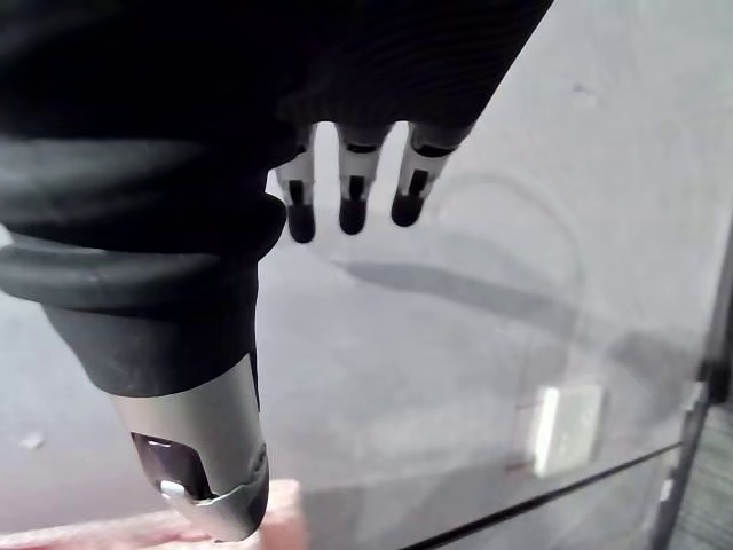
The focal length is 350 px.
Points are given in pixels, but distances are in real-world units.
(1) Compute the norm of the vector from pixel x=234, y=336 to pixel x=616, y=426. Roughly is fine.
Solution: 19 inches
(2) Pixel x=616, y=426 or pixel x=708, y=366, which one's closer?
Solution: Pixel x=616, y=426
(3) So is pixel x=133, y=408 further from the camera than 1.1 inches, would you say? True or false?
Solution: True
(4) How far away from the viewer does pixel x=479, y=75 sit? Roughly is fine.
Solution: 3 inches
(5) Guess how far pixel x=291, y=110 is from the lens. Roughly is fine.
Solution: 2 inches
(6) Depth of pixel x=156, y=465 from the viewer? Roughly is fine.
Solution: 3 inches
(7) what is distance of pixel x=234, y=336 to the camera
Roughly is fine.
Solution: 3 inches
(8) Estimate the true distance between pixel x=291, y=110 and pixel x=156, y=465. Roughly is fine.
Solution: 3 inches
